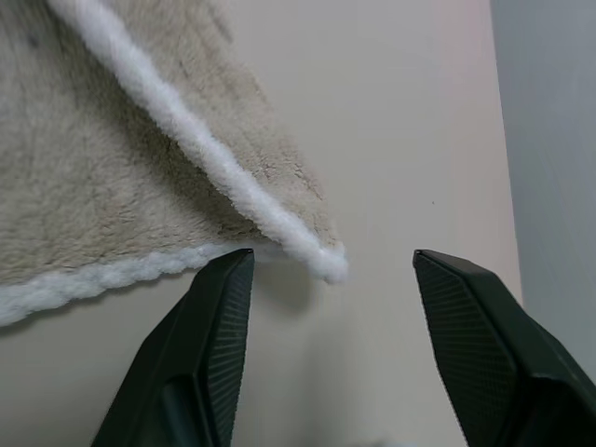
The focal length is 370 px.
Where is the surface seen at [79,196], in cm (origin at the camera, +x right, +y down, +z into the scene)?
(-4.7, -0.6, 8.0)

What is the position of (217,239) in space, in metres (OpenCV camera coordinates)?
(-0.021, 0.005, 0.105)

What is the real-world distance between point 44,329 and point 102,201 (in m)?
0.030

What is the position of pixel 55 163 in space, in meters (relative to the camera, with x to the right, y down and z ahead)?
(-0.051, -0.013, 0.077)

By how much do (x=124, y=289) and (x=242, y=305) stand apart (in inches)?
1.19

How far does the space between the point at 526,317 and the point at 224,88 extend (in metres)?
0.101

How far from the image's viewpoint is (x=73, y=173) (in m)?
0.080

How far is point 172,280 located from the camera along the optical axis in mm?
97

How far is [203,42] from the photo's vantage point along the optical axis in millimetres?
111

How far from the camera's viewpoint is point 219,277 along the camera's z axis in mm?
75

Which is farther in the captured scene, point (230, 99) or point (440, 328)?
point (230, 99)

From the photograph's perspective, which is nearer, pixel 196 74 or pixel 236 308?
pixel 236 308

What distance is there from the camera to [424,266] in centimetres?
9.5

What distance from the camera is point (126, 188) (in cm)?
8.7

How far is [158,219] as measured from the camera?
93 mm

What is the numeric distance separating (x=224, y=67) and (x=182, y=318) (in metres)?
0.084

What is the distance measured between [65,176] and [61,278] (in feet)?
0.072

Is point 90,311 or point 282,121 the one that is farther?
point 282,121

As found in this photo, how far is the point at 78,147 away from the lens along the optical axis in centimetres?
8.1

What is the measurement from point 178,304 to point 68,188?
0.119 ft

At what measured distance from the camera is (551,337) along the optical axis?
0.206ft
